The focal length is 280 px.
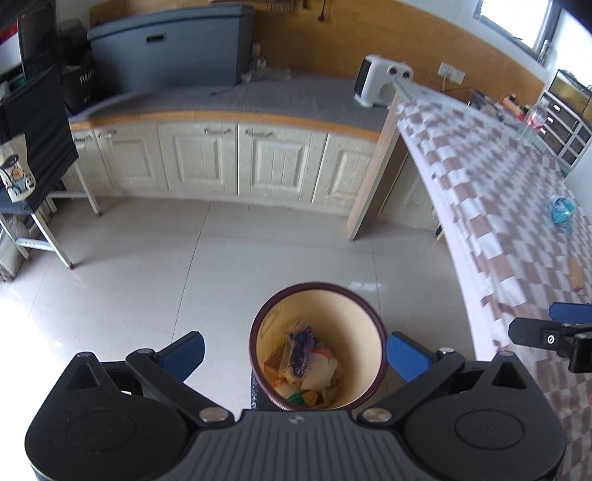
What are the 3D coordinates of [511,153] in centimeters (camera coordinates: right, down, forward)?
(60.7, -32.7, 54.6)

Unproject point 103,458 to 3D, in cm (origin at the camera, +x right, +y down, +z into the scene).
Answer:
(-3.9, 3.8, 3.6)

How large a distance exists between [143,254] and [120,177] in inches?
17.34

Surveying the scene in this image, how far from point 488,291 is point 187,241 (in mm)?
1110

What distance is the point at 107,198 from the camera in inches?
47.71

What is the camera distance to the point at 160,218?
3.883 ft

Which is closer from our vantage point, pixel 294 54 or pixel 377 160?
pixel 377 160

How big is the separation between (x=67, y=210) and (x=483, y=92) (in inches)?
98.71

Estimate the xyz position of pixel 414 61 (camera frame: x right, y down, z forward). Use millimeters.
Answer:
(632, -1109, 1054)

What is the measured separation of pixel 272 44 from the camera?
3.422ft

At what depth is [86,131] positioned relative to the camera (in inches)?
33.19

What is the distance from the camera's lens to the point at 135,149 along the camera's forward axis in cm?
98.1

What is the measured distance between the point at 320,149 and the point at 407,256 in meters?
0.647

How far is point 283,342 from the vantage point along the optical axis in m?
0.656

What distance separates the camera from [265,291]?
105.4 cm

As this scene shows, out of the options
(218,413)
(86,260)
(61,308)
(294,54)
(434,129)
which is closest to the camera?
(218,413)

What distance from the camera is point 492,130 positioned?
579mm

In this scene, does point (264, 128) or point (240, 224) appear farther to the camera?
point (240, 224)

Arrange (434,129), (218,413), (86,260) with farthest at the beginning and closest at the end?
1. (86,260)
2. (434,129)
3. (218,413)

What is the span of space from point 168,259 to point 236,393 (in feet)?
2.007

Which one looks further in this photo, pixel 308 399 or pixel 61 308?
pixel 61 308

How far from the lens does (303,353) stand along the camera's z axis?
0.576m

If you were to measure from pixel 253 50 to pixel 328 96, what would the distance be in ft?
1.666
